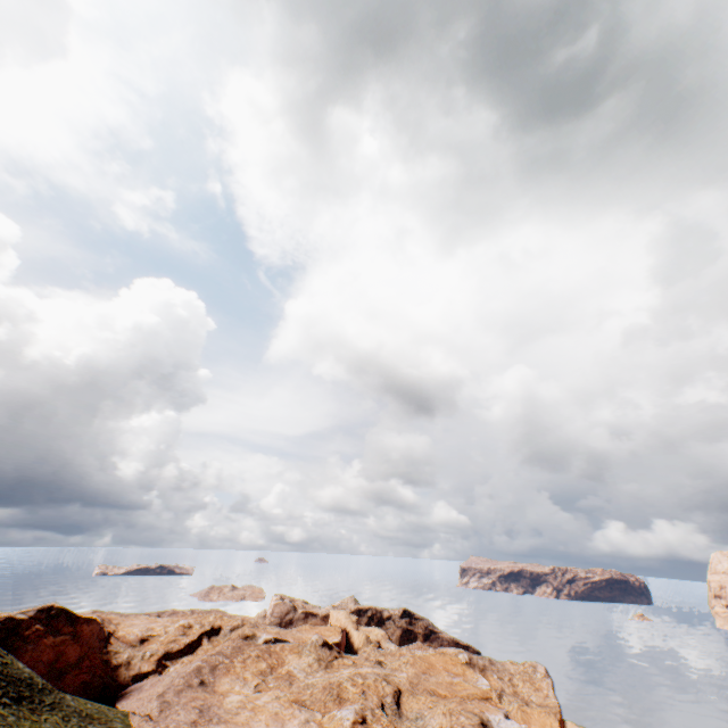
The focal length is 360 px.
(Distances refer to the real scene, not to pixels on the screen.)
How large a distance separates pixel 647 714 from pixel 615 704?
16.1ft

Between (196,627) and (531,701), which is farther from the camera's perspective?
(196,627)

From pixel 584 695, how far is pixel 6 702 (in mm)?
92144

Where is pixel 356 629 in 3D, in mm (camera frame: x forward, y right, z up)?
(77125, -1567, -56277)

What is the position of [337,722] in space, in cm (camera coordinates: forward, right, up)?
(3170, -233, -3126)

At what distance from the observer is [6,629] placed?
3503cm

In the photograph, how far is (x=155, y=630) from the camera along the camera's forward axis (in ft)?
199

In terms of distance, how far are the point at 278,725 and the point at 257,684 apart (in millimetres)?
13138

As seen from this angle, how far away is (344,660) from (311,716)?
812 inches

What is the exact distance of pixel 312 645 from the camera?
5256 cm

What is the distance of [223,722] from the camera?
30328 millimetres

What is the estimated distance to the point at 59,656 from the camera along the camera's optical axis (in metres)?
39.3

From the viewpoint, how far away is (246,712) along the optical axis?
32.8 metres

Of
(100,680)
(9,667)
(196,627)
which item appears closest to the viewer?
(9,667)

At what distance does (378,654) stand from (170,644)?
104 feet

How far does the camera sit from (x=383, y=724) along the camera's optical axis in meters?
32.5

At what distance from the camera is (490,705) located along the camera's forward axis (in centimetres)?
3762

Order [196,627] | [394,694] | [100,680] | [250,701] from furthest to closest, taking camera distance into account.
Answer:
[196,627], [100,680], [394,694], [250,701]

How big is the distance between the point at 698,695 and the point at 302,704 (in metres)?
90.4

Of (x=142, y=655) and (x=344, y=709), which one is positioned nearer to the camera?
(x=344, y=709)

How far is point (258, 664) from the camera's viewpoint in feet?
153

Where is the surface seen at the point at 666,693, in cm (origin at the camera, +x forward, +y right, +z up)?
(7481, 6207, -6768)

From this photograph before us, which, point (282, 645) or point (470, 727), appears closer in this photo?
point (470, 727)
